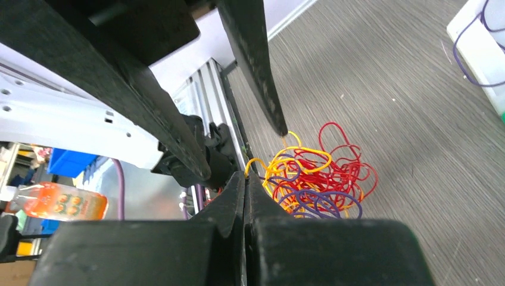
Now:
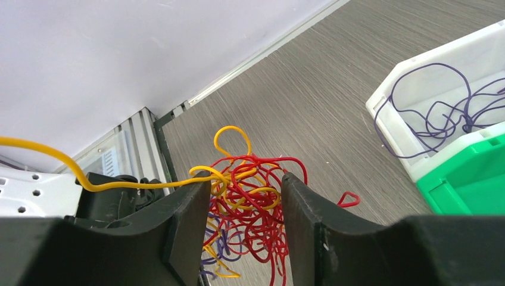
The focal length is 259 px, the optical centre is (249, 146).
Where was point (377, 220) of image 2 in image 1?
[447, 159]
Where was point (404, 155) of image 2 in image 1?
[489, 83]
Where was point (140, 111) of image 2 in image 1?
[207, 62]
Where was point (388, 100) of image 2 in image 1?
[477, 18]
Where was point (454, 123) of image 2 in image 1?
out of view
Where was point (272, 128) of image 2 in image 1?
[334, 68]
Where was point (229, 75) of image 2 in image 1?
[291, 16]
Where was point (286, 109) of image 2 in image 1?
[350, 45]
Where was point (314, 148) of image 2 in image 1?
[379, 85]
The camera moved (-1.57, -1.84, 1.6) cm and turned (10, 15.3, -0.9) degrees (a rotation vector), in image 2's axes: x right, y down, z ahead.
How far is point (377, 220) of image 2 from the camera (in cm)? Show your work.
In image 1: (447, 159)
Lens distortion: small
With the camera's turn undone = (447, 159) rotated by (-10, -15.3, 0.9) degrees = (357, 202)
Disparity in x = 357 − 377 = -20 px
Pixels from centre = 357 − 249 = 108 px
Depth = (focal length × move right − pixels from centre × move ahead) ÷ disparity = (259 × (-1.57) − 108 × 1.6) ÷ (-20) = (-406.63 − 172.8) ÷ (-20) = -579.43 ÷ (-20) = 29.0 cm
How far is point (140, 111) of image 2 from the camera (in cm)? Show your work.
In image 1: (207, 62)
Lens distortion: small
With the camera's turn undone = (207, 62) rotated by (-10, -15.3, 0.9) degrees = (135, 104)
Disparity in y = 104 − 111 = -7 px, too small to triangulate
Estimated depth ≈ 59.3 cm
